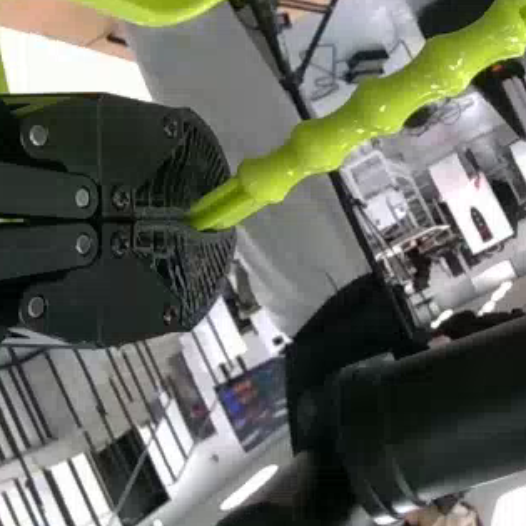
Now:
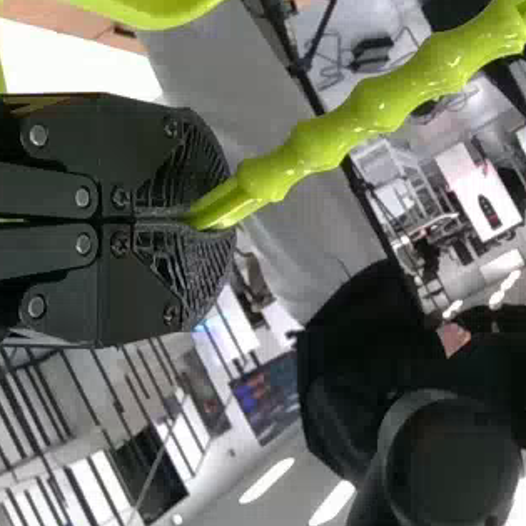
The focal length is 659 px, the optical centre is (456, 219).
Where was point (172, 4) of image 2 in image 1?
moved
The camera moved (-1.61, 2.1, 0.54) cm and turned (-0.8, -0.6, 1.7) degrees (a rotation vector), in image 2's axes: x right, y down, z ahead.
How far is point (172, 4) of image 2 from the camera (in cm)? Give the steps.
In image 1: it moved, so can't triangulate
Estimated depth ≈ 36.2 cm
